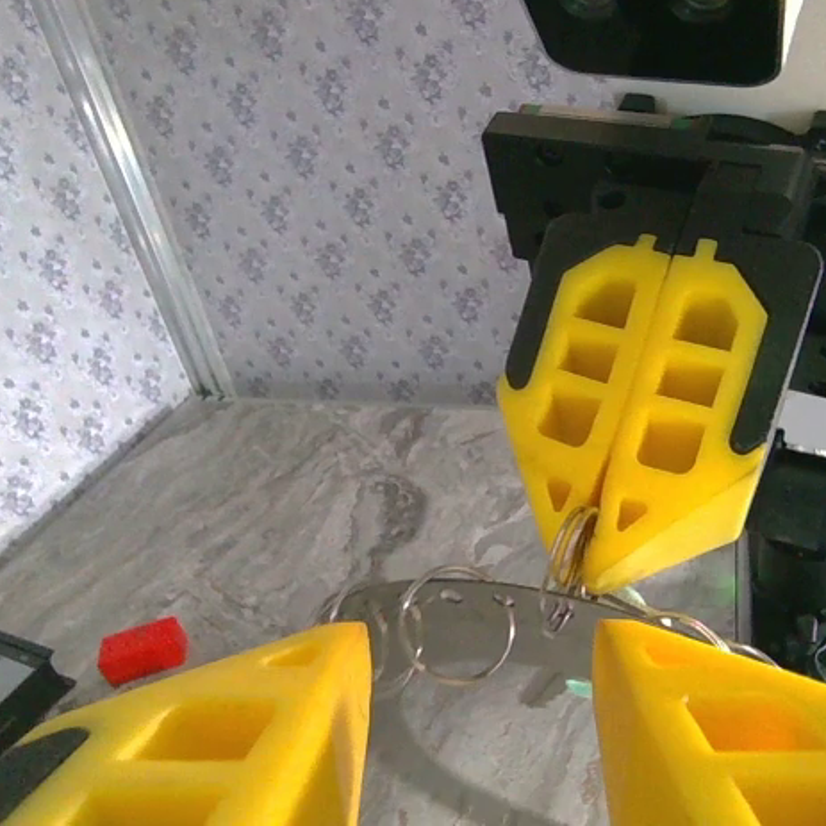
Looking at the red block, how wide is it? Answer in m.
Answer:
0.037
i need the depth for the metal strip at (100,120)
Answer in m.
Answer:
0.837
